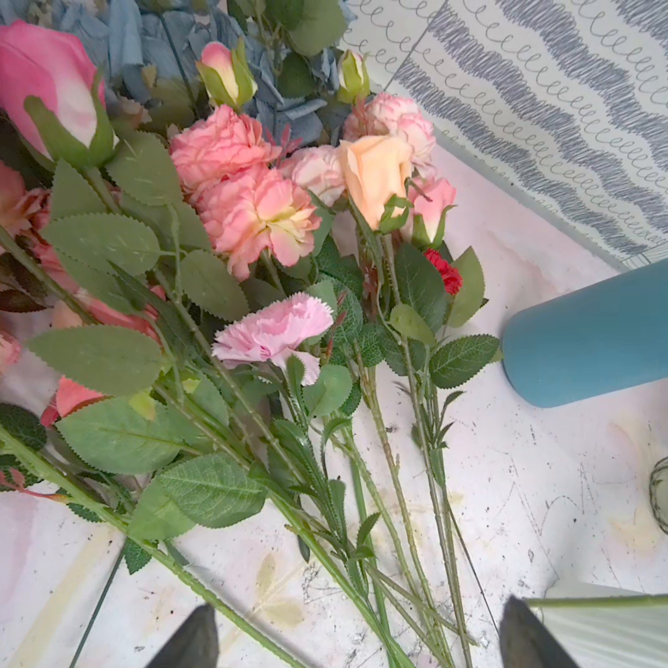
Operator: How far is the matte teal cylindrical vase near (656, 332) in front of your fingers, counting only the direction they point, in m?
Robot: The remaining forward travel before the fingers are even with the matte teal cylindrical vase near (656, 332) is 0.243 m.
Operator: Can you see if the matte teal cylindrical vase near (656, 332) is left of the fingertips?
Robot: no
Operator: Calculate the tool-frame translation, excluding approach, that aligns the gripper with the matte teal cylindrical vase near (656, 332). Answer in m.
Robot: The in-plane displacement from the gripper axis to the matte teal cylindrical vase near (656, 332) amounts to 0.221 m to the right and 0.029 m down.
